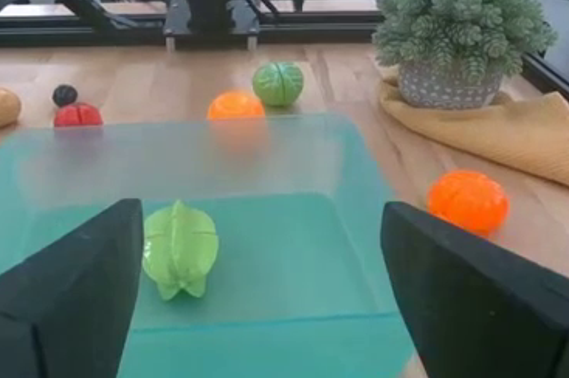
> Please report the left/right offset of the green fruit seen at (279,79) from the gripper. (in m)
Right: 0.054 meters
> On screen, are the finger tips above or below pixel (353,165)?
Below
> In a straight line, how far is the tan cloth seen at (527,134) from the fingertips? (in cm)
41.1 centimeters
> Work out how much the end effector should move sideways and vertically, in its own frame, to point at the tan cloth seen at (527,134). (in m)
Right: 0.257 meters and down: 0.080 meters
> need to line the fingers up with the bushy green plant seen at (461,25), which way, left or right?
Right
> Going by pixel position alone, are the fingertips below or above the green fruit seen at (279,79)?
Below
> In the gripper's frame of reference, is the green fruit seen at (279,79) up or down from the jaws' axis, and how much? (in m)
Down: 0.054 meters
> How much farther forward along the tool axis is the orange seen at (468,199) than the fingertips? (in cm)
22.2 centimeters
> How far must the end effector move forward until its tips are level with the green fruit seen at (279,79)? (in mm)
402 millimeters
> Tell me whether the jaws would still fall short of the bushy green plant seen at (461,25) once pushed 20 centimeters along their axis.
Yes
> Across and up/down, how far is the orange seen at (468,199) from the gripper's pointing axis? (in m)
Right: 0.168 meters and down: 0.099 meters
